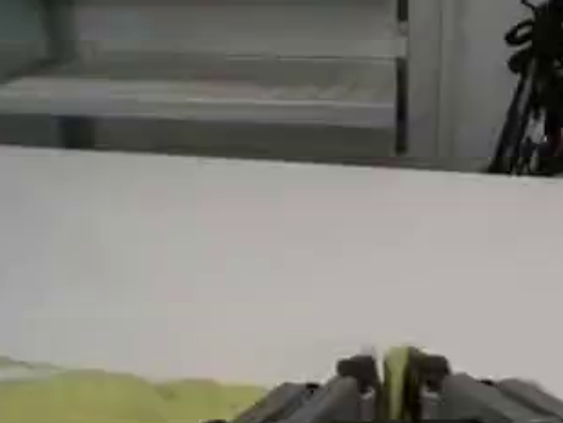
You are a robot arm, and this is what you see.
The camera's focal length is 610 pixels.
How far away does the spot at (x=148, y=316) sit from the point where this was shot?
I'd say 39 centimetres.
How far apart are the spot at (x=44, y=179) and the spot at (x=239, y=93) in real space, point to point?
~62 centimetres
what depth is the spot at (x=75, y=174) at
Around 64 centimetres.
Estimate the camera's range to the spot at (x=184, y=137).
Roughly 161 centimetres.
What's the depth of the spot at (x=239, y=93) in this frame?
It's 121 centimetres away.
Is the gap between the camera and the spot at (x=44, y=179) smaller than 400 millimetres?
no
